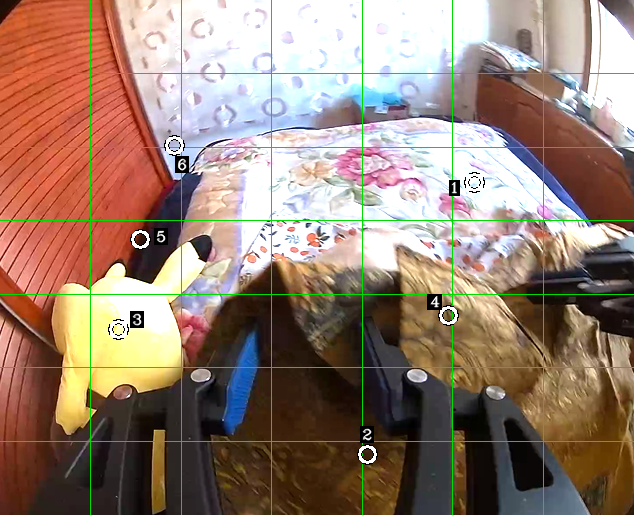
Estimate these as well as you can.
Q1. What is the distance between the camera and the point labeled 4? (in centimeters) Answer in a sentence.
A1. In camera coordinates, the point labeled 4 has a depth of 13.6 cm.

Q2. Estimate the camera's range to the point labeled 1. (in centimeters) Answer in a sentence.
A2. The point labeled 1 has a depth from the camera of 71.9 cm.

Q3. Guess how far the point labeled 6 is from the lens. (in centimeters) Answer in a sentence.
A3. The point labeled 6 has a depth from the camera of 151.5 cm.

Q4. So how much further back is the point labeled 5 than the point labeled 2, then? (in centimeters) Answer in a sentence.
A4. The extra depth of the point labeled 5 over the point labeled 2 is 51.5 cm.

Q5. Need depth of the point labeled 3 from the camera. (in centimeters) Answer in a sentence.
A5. The camera is separated from the point labeled 3 by 26.0 cm.

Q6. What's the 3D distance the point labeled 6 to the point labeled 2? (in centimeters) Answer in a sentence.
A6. The estimated distance from the point labeled 2 to the point labeled 6 is 190.2 cm.

